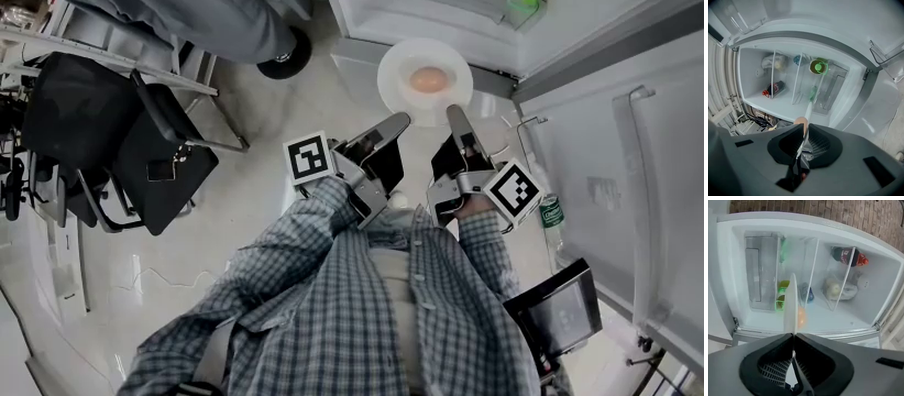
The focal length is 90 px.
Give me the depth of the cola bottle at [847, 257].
463 mm
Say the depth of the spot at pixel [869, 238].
254 mm
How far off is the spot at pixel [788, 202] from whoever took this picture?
508 mm
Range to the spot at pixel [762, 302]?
440 mm
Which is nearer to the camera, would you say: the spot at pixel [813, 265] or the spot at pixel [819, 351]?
the spot at pixel [819, 351]
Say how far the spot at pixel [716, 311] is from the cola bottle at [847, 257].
642 mm
